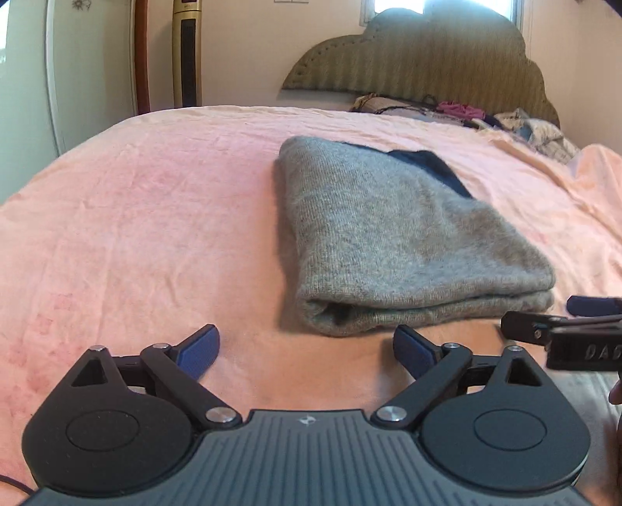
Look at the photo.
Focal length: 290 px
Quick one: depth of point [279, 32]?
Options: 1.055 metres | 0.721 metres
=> 1.055 metres
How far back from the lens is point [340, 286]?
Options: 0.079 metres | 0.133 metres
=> 0.133 metres
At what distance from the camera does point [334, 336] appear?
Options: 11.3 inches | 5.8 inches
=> 5.8 inches
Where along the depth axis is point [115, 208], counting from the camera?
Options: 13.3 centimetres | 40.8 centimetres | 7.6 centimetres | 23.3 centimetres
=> 23.3 centimetres
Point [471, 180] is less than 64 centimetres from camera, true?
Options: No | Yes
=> Yes
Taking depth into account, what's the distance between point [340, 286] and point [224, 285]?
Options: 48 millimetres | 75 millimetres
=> 75 millimetres
